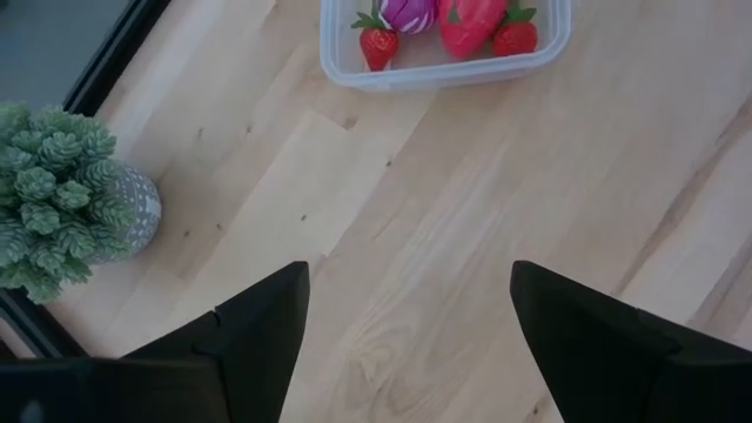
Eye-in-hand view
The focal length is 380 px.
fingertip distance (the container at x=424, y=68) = 20.1 cm.
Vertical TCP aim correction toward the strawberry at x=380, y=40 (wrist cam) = Up.
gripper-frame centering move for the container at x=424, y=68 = Right by 2.1 cm and up by 6.1 cm.
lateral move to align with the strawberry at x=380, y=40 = Left by 1.0 cm.
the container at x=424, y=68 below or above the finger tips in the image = Above.
